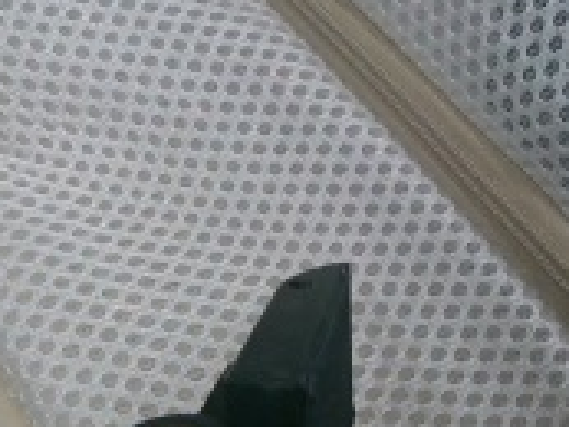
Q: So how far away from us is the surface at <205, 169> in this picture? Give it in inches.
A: 6.0 in
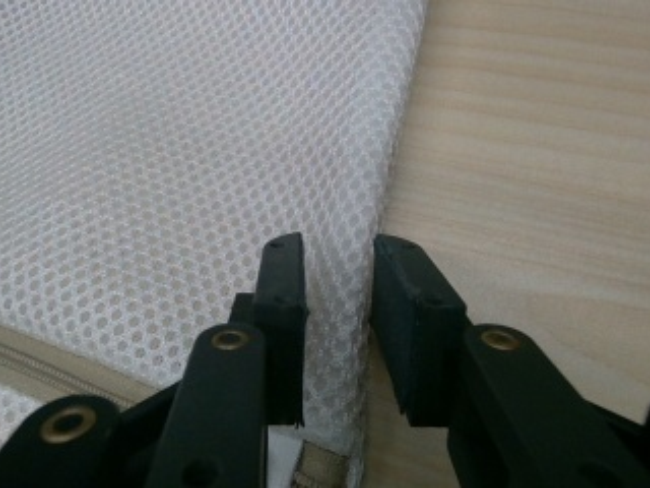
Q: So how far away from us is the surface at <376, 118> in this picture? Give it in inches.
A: 4.8 in
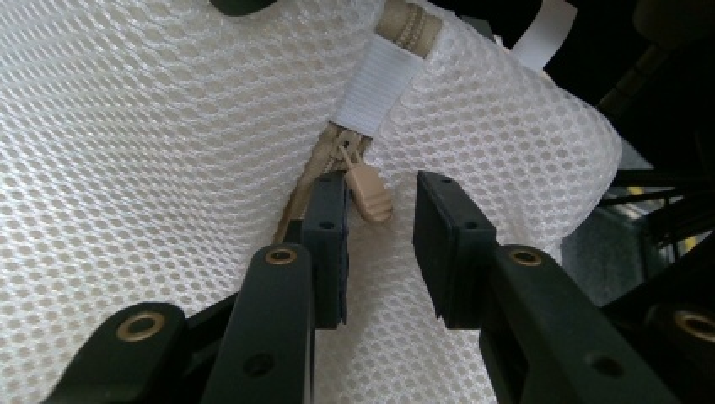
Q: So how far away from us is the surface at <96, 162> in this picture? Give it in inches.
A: 3.9 in
